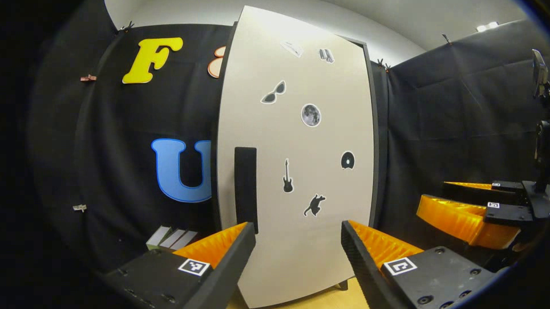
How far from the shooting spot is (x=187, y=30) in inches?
27.82

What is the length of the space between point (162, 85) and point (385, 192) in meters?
1.582

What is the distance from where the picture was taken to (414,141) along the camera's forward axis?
974 mm

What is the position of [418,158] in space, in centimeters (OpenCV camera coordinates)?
(93.6, 5.9, 93.2)

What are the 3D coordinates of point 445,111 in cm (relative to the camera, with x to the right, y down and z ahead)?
(106.0, -27.9, 73.8)

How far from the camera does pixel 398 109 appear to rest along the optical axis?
111.4cm

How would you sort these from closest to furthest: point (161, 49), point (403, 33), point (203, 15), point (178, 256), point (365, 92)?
point (178, 256) < point (365, 92) < point (161, 49) < point (203, 15) < point (403, 33)

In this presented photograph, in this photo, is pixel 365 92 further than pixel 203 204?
No

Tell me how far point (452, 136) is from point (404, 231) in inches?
30.62

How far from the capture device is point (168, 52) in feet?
2.226

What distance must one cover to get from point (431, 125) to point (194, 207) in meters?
1.460

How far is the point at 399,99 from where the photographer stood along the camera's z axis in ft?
3.668

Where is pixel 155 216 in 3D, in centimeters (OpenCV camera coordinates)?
(-55.8, 33.5, 66.6)

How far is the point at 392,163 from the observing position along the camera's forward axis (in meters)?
1.124

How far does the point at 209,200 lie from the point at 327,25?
1.711 m

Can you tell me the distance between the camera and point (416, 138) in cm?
96.1

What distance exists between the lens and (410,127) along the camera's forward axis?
1009 millimetres

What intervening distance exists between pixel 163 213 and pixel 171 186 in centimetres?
15.7

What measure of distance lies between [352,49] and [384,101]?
0.984 m

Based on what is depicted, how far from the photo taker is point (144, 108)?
25.88 inches

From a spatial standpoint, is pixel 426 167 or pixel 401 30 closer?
pixel 426 167

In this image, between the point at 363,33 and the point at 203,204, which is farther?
the point at 363,33

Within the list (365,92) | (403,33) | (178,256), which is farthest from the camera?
(403,33)
